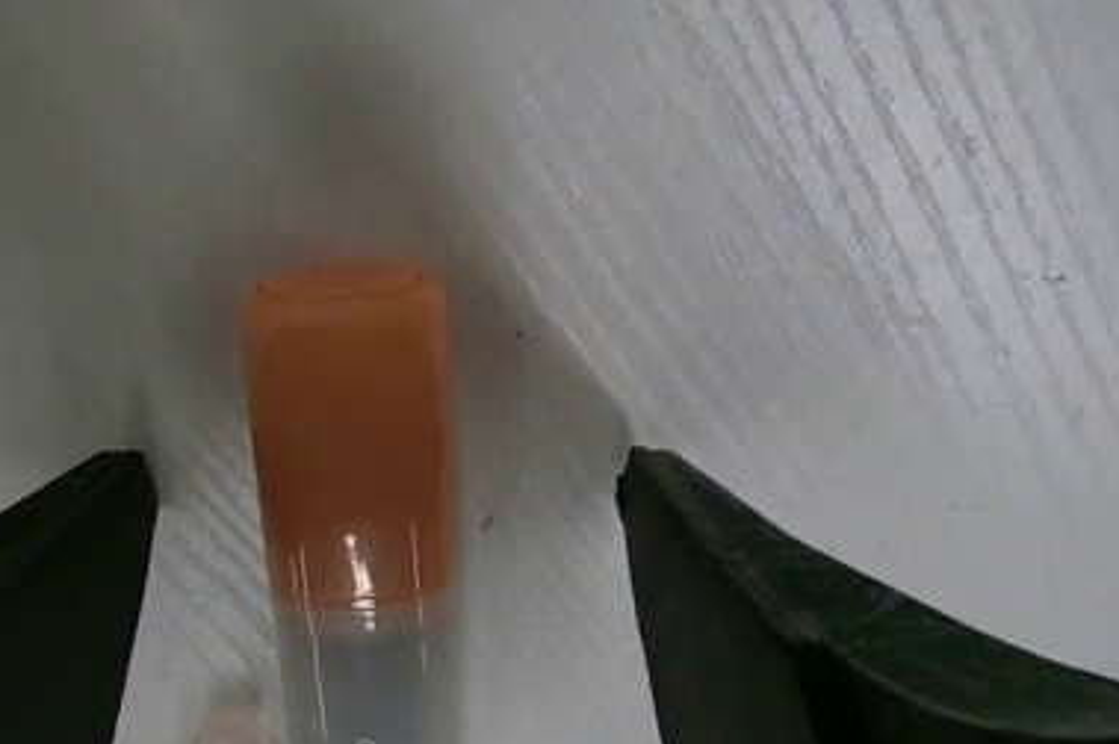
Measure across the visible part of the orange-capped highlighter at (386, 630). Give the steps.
True size ≈ 2.3 cm
Edges: (279, 637), (453, 627)
Apparent size = √((453 - 279)² + (637 - 627)²) = 174 px
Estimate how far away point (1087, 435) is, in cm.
15.7
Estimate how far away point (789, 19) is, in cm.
13.4
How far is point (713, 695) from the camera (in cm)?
10.5
